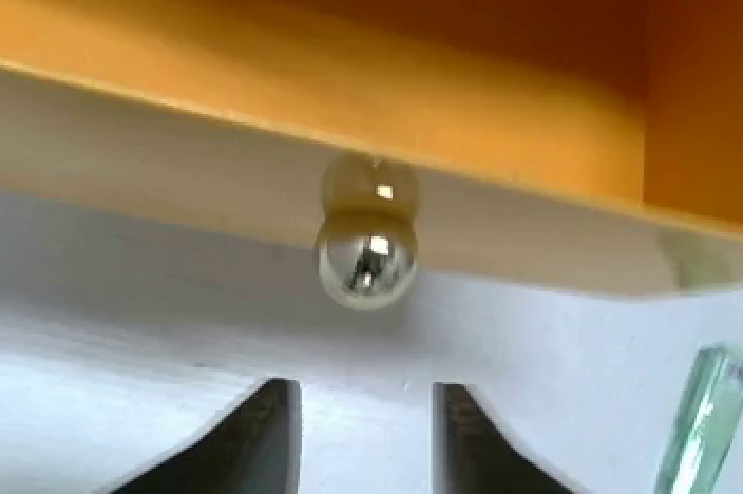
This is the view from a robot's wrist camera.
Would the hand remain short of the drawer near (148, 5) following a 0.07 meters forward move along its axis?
Yes

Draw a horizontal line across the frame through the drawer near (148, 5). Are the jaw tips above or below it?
Below

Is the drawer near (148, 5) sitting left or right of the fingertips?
Left

